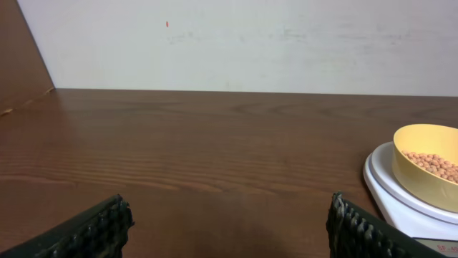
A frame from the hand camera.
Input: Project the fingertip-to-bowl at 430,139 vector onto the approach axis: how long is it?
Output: Roughly 0.20 metres.
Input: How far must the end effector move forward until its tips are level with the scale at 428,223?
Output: Roughly 0.11 metres.
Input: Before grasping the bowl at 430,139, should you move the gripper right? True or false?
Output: True.
